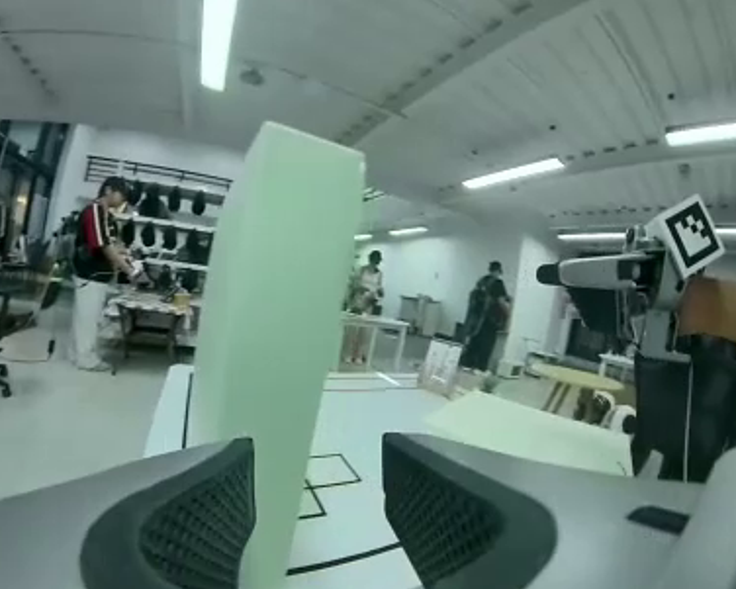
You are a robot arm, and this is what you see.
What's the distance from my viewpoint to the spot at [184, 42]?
It's about 1521mm away.
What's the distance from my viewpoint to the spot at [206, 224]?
It's about 2776mm away.
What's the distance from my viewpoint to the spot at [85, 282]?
It's about 1668mm away.
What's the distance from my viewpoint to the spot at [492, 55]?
It's about 1682mm away.
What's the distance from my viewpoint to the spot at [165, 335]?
It's about 2317mm away.
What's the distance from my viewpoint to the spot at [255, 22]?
It's about 1629mm away.
